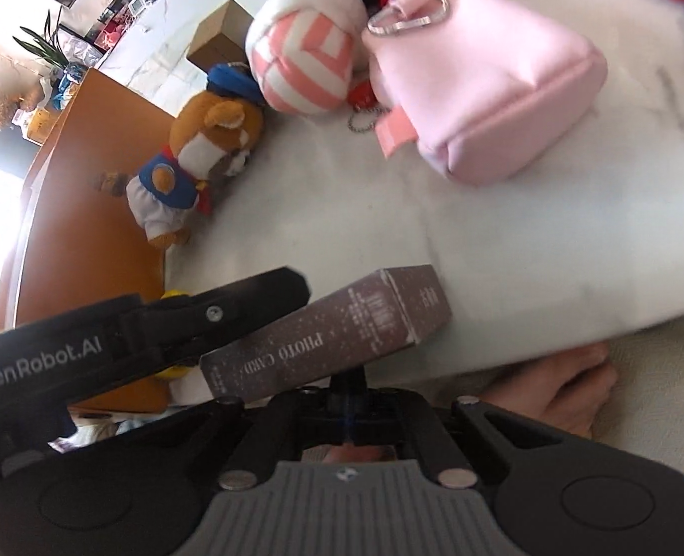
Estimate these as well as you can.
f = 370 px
- the spot at (227, 271) camera range (millimeters): 233
- the spot at (391, 150) z distance from camera (millimeters): 142
- range the spot at (391, 150) to the spot at (110, 152) (millimeters): 245
- Distance (the spot at (201, 438), the spot at (132, 251)) (millimeters): 229
